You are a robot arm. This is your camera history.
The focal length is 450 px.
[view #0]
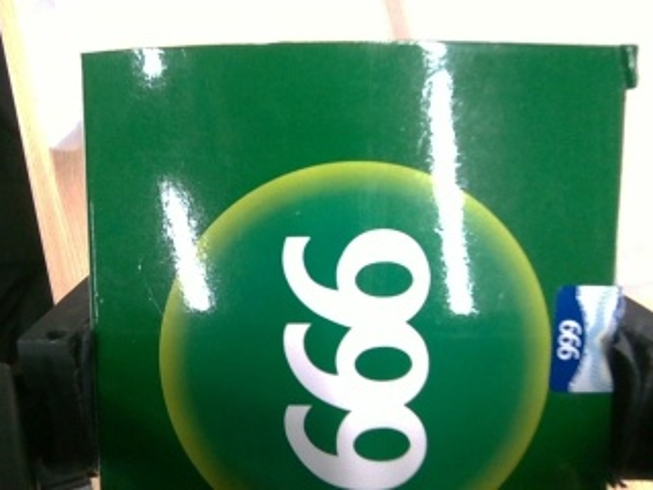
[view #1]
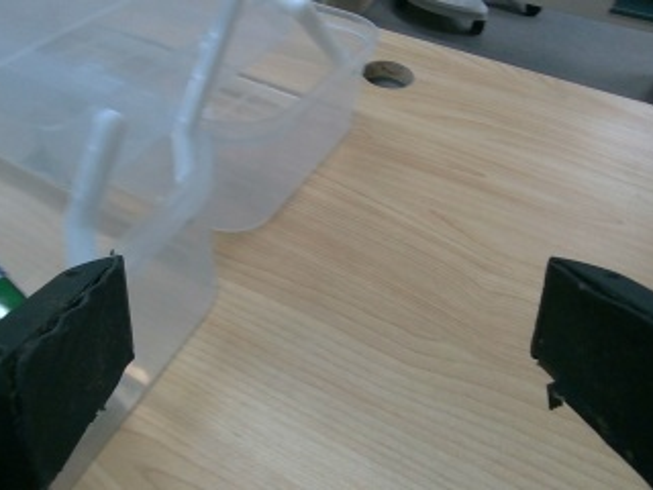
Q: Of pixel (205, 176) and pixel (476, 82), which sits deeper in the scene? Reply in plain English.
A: Pixel (476, 82) is further away.
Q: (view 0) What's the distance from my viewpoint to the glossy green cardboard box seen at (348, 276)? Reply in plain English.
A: I'd estimate 65 mm.
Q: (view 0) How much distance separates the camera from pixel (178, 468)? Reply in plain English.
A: Roughly 67 mm from the viewpoint.
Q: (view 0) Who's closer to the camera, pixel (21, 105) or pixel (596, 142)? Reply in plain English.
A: It looks like pixel (596, 142) is nearer.
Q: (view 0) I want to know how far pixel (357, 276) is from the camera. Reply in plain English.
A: 65 mm.
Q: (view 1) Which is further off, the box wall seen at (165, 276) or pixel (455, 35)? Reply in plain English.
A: Pixel (455, 35) is the more distant one.
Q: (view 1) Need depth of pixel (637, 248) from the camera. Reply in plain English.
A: Approximately 319 mm.
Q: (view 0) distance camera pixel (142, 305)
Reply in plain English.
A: Roughly 64 mm from the viewpoint.
